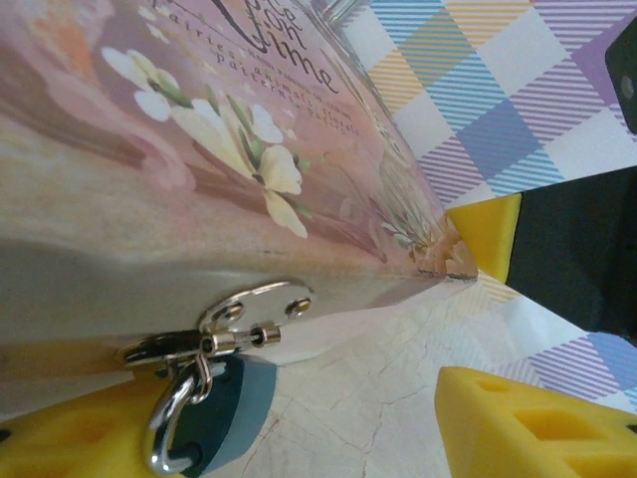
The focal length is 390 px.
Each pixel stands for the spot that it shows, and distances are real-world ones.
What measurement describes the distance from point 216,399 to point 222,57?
72mm

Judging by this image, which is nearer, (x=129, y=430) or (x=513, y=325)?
(x=129, y=430)

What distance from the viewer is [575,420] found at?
6.7 cm

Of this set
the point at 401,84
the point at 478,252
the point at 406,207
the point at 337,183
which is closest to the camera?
the point at 337,183

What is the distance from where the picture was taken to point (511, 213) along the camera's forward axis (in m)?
0.145

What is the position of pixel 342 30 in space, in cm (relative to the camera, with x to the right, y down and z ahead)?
(5.2, -36.7, 67.9)

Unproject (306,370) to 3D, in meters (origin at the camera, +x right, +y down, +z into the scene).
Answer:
(-0.003, 0.059, 0.177)

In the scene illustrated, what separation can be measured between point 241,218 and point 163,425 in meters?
0.042

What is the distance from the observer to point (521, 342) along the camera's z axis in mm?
595

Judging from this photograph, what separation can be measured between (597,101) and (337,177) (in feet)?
1.979

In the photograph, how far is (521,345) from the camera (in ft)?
1.953

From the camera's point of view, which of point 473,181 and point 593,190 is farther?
point 473,181

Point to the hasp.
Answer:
[249,307]

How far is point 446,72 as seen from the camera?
60.9 cm

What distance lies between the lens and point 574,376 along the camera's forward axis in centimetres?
56.6

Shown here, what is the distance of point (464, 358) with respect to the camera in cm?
34.4

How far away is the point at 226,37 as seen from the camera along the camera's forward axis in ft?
0.260

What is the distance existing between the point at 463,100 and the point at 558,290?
0.536 meters
